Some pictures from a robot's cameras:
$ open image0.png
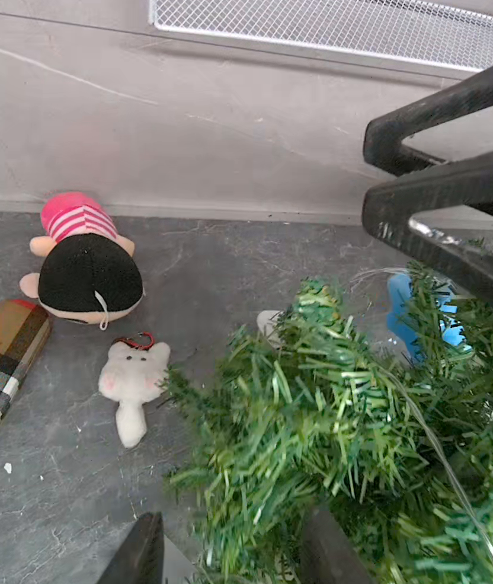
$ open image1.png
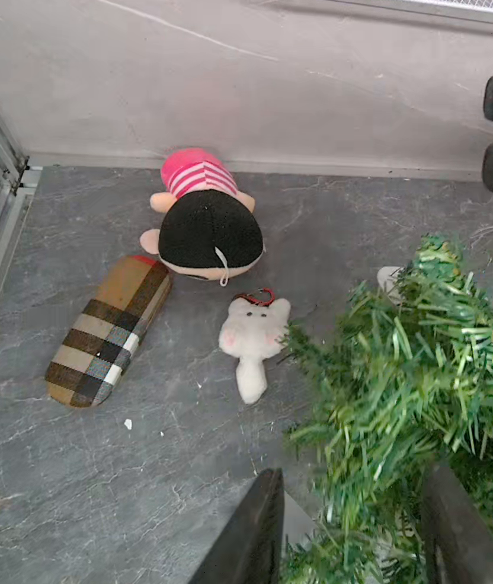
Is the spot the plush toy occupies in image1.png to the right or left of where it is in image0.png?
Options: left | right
right
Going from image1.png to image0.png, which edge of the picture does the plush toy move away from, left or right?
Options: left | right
right
